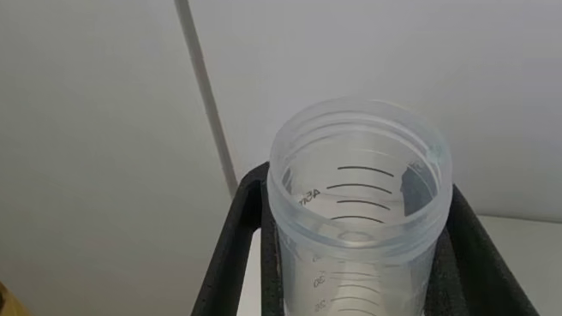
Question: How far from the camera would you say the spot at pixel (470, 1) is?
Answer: Looking through the camera, the spot at pixel (470, 1) is about 24.5 centimeters away.

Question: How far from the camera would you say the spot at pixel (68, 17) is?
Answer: Looking through the camera, the spot at pixel (68, 17) is about 32.5 centimeters away.

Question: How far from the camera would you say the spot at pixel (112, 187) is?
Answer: Looking through the camera, the spot at pixel (112, 187) is about 45.0 centimeters away.

